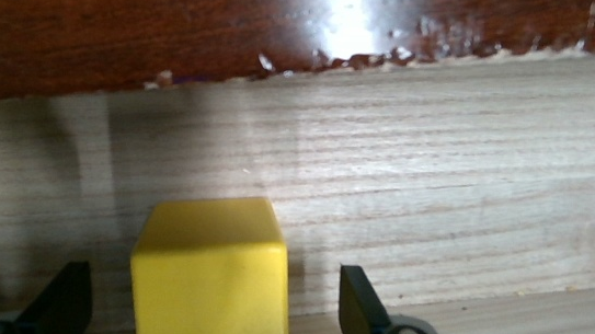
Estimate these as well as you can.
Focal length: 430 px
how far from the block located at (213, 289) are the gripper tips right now about 0.033m
